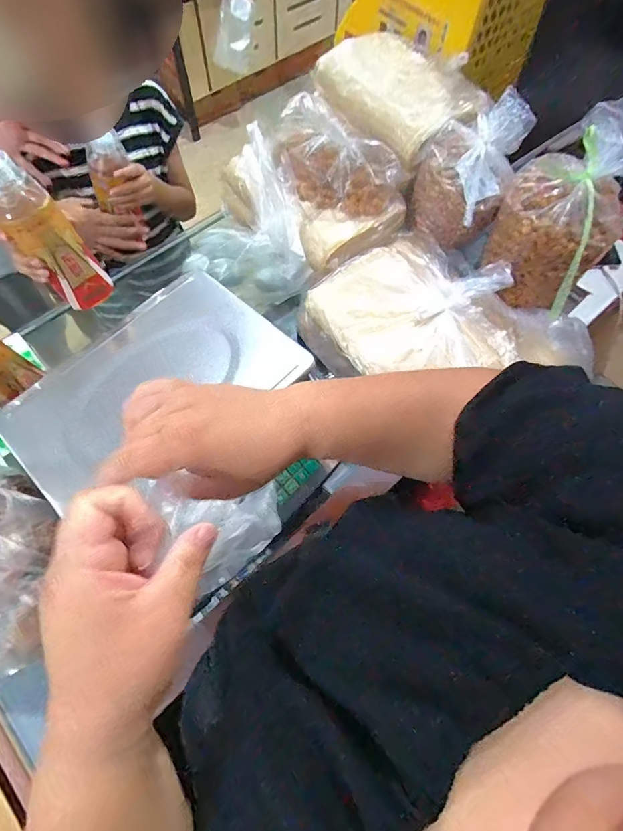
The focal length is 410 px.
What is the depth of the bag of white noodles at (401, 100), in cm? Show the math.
Edge pixels: (312, 75), (491, 102)
Physical span ≈ 31.4 cm
Span in the image = √((491 - 312)² + (102 - 75)²) = 181 px
Depth = focal length · physical span / span in the image = 410 · 31.4 / 181 = 71.1 cm
